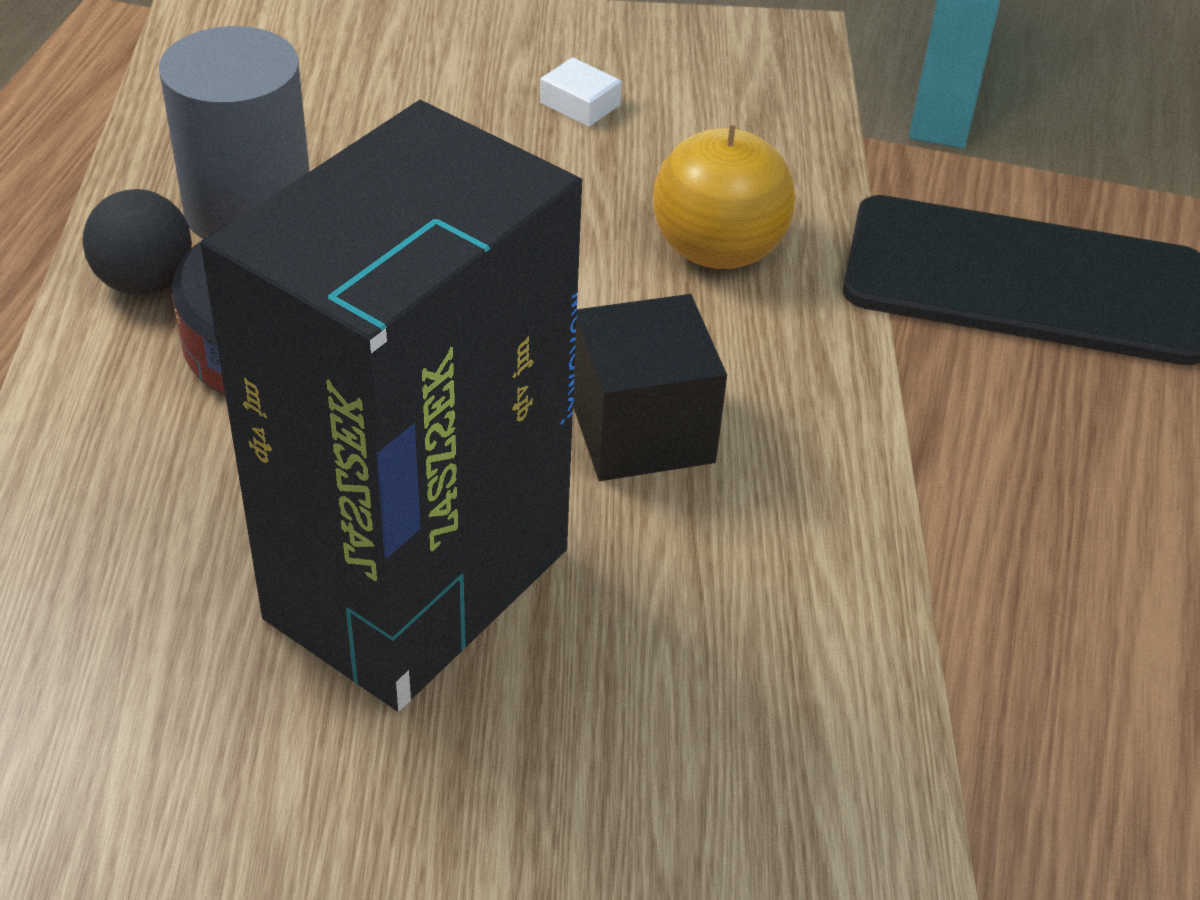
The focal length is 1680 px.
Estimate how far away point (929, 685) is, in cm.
57.0
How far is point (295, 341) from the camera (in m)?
0.458
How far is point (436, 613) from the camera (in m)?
0.541
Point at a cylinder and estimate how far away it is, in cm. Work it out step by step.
Location: (233, 121)
Edges: (171, 139), (303, 116)
Size in pixels = √((303 - 171)² + (139 - 116)²) = 134 px
True size ≈ 5.4 cm
Distance = focal length × true size / size in pixels = 1680 × 5.4 / 134 = 67.7 cm
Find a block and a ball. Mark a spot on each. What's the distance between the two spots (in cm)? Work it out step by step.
Block: pixel (647, 387), depth ≈ 60.0 cm
Ball: pixel (136, 241), depth ≈ 66.2 cm
Gap in the image plane ≈ 20.8 cm
Depth gap = 66.2 - 60.0 = 6.2 cm
Distance = √(gap in the image plane² + depth gap²) = √(20.8² + 6.2²) = 21.7 cm
